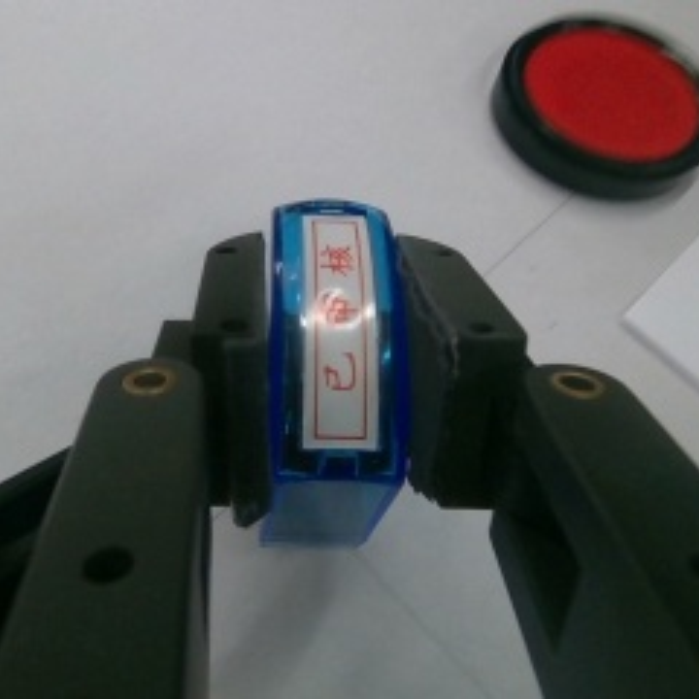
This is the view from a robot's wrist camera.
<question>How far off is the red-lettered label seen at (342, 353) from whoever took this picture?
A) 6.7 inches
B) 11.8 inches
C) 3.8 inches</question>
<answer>C)</answer>
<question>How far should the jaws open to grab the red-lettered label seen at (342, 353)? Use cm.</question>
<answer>1.1 centimeters</answer>
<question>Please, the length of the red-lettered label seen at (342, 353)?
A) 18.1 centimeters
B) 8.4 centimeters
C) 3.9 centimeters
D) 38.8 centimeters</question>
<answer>C)</answer>
